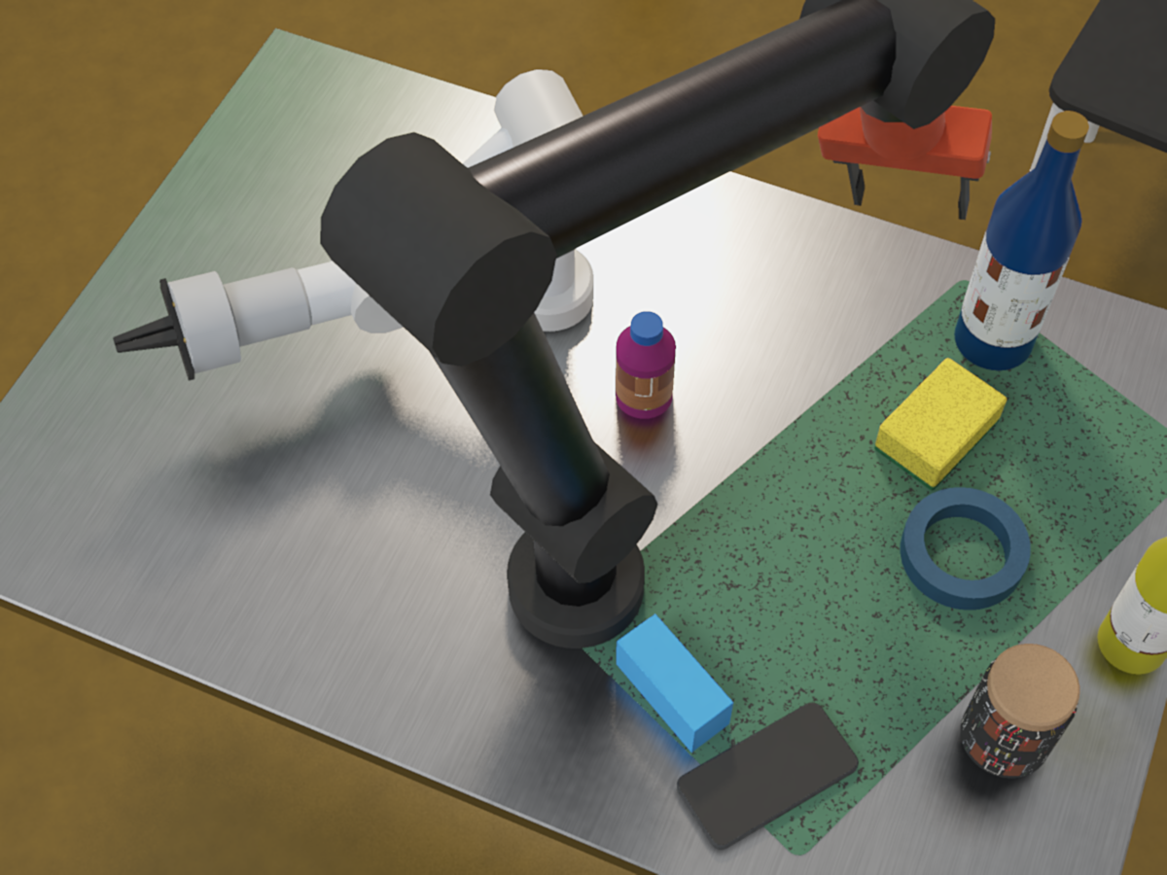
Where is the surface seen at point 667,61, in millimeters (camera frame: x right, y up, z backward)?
(156, 698, -2996)

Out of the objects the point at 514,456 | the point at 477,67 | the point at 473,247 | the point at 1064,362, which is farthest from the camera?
the point at 477,67

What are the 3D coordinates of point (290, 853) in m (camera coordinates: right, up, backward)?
(-0.403, -0.572, -2.218)

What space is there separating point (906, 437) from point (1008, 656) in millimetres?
264

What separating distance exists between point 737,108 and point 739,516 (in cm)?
55.1

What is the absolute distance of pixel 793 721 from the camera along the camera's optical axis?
1354mm

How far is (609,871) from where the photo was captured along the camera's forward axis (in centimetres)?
220.1

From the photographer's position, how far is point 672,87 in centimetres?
98.5

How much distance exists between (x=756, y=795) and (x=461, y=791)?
24.3 cm

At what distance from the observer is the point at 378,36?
3037 mm

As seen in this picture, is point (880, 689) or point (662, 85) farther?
point (880, 689)

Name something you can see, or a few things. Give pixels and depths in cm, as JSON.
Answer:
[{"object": "block", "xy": [674, 682], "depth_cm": 133.1}]

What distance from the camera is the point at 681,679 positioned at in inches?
52.47

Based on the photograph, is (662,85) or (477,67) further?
(477,67)

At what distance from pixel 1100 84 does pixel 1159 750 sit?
95.8 cm

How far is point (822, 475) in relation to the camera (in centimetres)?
148.8

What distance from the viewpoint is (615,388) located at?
152.3 centimetres

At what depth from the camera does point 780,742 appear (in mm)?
1344
